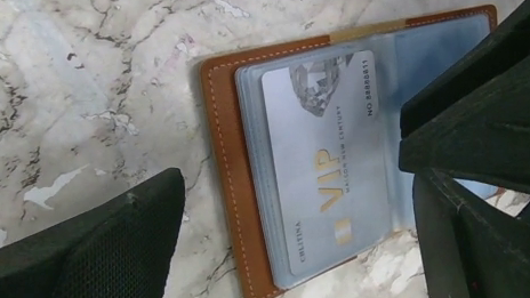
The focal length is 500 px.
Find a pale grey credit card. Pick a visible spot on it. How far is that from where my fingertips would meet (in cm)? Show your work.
Where the fingertips would meet: at (298, 178), depth ≈ 14.9 cm
Pale grey credit card: at (326, 127), depth ≈ 20.3 cm
Ahead = object depth − fingertip depth = 20.3 − 14.9 = 5.4 cm
Right of the fingertips ≈ 0.9 cm
Down from the fingertips ≈ -1.4 cm
Distance = √(ahead² + right² + down²) = √(5.4² + 0.9² + (-1.4)²) = 5.7 cm
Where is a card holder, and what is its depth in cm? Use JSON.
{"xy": [412, 48], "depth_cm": 22.4}
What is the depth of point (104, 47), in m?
0.164
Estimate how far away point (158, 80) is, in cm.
17.5
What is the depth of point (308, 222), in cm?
20.5
